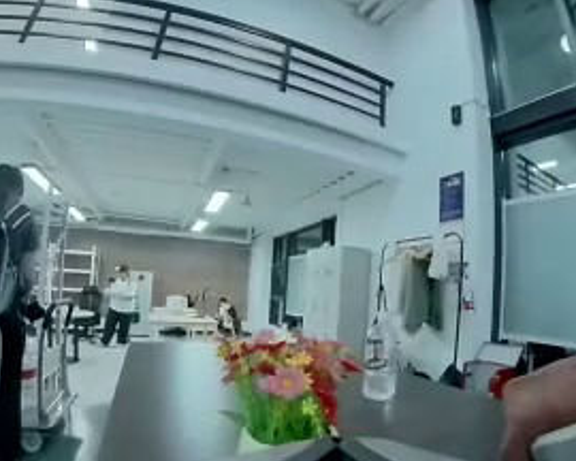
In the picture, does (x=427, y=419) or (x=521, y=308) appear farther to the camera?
(x=521, y=308)

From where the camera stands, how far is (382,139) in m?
3.349

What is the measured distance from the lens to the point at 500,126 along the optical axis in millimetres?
2612

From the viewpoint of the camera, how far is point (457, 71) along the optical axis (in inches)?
113.72

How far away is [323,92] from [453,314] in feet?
8.737

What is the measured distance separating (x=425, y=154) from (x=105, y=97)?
2978 millimetres

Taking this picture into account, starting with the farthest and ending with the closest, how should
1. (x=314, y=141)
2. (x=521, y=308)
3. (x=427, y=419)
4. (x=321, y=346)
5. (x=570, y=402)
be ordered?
(x=314, y=141)
(x=521, y=308)
(x=427, y=419)
(x=321, y=346)
(x=570, y=402)

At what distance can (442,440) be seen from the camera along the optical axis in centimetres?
41.8

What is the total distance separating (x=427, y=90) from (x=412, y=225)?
151.5 centimetres

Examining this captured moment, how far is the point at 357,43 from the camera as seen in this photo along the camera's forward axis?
3.860 metres

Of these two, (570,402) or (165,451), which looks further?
(165,451)

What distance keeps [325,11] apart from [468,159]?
2.651 m

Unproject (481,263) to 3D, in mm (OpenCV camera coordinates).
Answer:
(1616, 243, 2400)

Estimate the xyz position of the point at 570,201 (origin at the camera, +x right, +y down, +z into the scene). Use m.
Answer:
(2.208, -0.312, 1.999)

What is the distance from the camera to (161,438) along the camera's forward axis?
0.416m

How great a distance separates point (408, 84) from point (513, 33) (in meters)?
1.302

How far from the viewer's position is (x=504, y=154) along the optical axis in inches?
105.23

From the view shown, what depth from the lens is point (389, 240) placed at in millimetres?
3497

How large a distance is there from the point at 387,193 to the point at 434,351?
189.6 cm

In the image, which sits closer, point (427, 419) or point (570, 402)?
point (570, 402)

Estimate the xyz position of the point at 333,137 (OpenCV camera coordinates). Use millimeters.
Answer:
(443, -937, 3199)

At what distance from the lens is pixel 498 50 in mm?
2884

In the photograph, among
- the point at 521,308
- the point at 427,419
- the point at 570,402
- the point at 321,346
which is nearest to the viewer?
the point at 570,402
